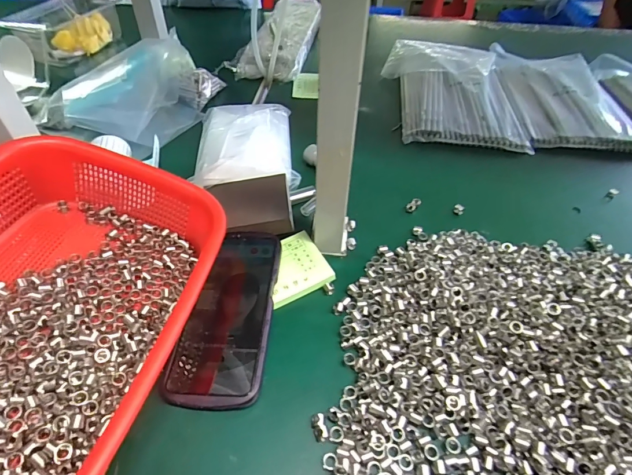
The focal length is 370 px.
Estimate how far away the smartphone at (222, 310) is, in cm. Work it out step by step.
Opposite edges: (234, 232), (206, 409)
Real size across the view ~ 16.1 cm
Size in pixels = sqrt((234 - 206)**2 + (409 - 232)**2) = 179 px
Distance from the camera = focal length * real size / size in pixels = 370 * 16.1 / 179 = 33.3 cm
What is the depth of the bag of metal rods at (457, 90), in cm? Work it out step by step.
Opposite edges: (395, 42), (533, 153)
Real size across the view ~ 30.4 cm
Size in pixels = sqrt((533 - 395)**2 + (153 - 42)**2) = 177 px
Distance from the camera = focal length * real size / size in pixels = 370 * 30.4 / 177 = 63.5 cm
